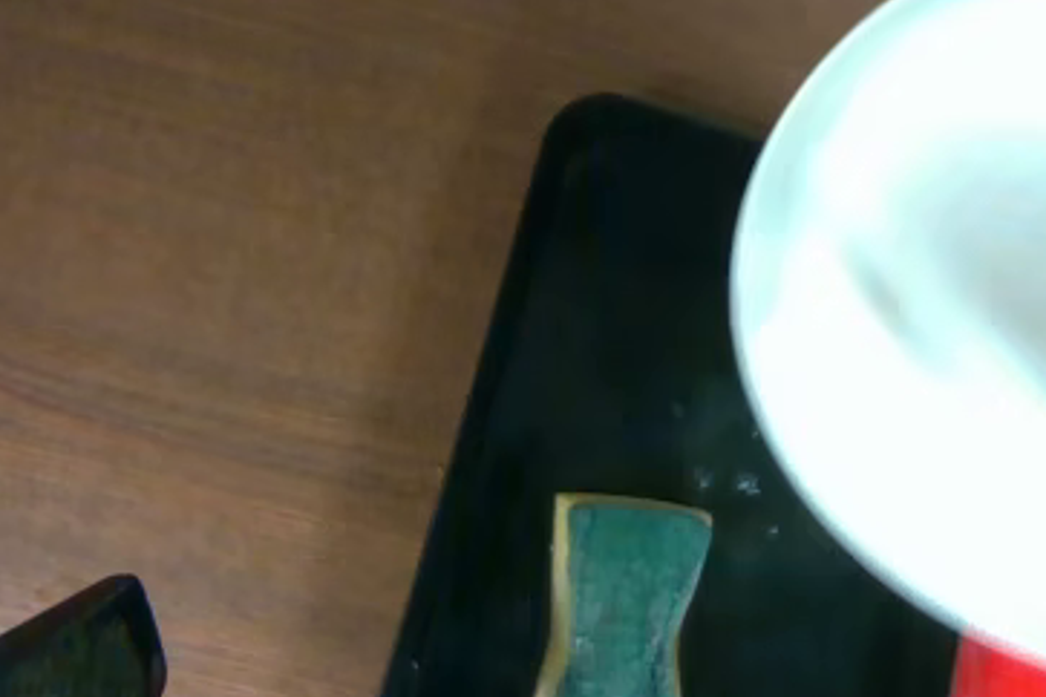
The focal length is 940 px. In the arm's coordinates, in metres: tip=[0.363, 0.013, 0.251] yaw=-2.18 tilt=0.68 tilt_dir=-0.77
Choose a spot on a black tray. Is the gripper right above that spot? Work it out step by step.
Black tray: pixel (606, 401)
Going straight down, the gripper lands at: (529, 528)
Offset right in the image ≈ 0.028 m
Offset up in the image ≈ 0.047 m
Image right, in the arm's axes = (cos(yaw), sin(yaw)) = (cos(-2.18), sin(-2.18)) = (-0.572, -0.820)
Image up, in the arm's axes = (-sin(yaw), cos(yaw)) = (0.820, -0.572)
Move = offset right * image right + offset up * image up = 0.028 * (-0.572, -0.820) + 0.047 * (0.820, -0.572) = (0.023, -0.050) m
Goal = tip + move = (0.363, 0.013) + (0.023, -0.050) = (0.386, -0.037) m
Length of the move = sqrt(0.023^2 + (-0.050)^2) = 0.055 m
Lined up (within 0.02 m)? 0.055 >= 0.02, so no
